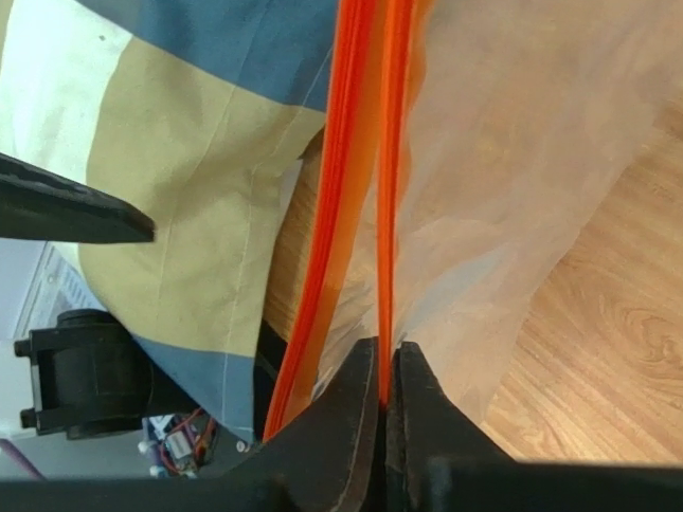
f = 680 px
Measured from the camera, the spot at <611, 145> is 360 mm away.
Measured from the camera, the spot at <279, 232> is 534 mm away.
Measured from the camera, the spot at <263, 258> is 479 mm away.
